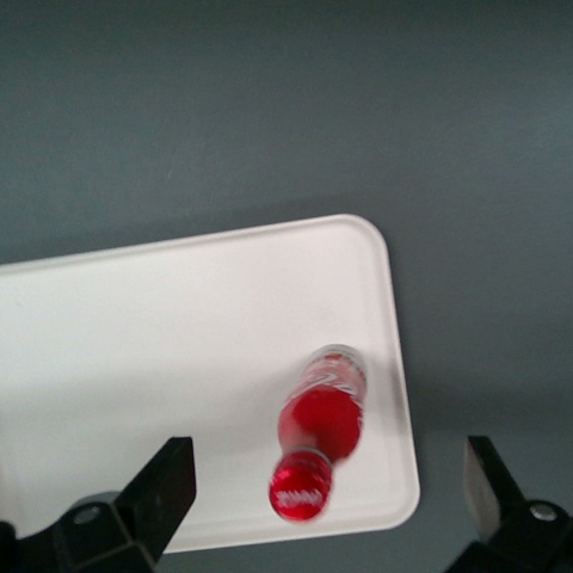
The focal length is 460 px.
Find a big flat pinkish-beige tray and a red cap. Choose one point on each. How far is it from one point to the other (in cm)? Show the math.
Big flat pinkish-beige tray: at (147, 382), depth ~ 37.3 cm
Red cap: at (300, 486), depth ~ 19.5 cm
Gap in the image plane ~ 14.5 cm
Depth gap = 37.3 - 19.5 = 17.8 cm
Total distance = sqrt(gap in the image plane**2 + depth gap**2) = sqrt(14.5**2 + 17.8**2) = 23.0 cm
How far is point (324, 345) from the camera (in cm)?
36.7
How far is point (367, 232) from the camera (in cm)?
35.7
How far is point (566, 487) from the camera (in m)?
0.376
